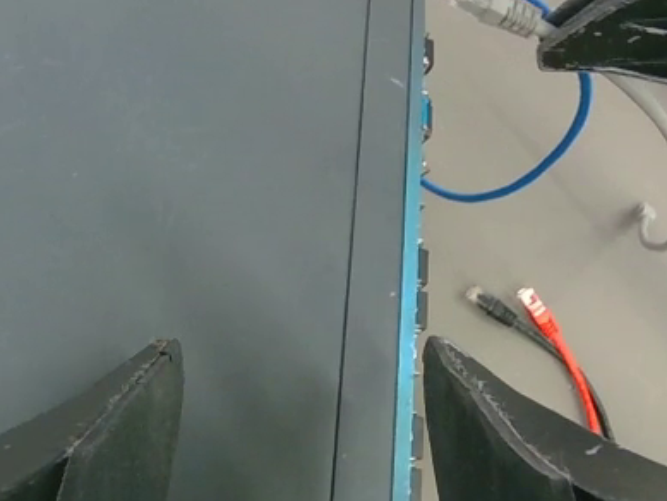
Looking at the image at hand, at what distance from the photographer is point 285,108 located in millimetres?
198

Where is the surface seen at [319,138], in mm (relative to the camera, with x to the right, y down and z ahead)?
(-4, -33, 198)

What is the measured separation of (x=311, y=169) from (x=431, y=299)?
36.0cm

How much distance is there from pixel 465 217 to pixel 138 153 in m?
0.434

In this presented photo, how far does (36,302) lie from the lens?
155mm

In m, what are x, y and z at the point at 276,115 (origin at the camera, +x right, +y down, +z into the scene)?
(-0.017, -0.039, 0.196)

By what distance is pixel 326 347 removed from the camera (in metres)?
0.175

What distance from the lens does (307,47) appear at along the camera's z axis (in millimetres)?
209

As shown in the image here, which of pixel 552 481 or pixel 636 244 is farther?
pixel 636 244

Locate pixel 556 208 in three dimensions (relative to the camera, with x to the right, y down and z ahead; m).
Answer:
(0.198, -0.037, 0.608)

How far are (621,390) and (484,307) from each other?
13.2 cm

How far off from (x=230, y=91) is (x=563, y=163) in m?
0.501

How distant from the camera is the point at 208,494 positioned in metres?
0.150

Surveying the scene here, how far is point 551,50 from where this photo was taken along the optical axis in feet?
0.867

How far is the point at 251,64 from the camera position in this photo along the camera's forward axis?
0.654 feet

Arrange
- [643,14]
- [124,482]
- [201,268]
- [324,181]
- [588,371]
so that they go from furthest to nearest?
[588,371]
[643,14]
[324,181]
[201,268]
[124,482]

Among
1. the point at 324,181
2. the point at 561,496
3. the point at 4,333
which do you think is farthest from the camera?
the point at 324,181

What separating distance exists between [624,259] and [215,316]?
52.3 centimetres

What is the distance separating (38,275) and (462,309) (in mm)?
424

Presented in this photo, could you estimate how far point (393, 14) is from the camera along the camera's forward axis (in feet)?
0.739

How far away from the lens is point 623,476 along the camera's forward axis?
7.6 cm

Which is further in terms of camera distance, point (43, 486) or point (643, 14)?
point (643, 14)
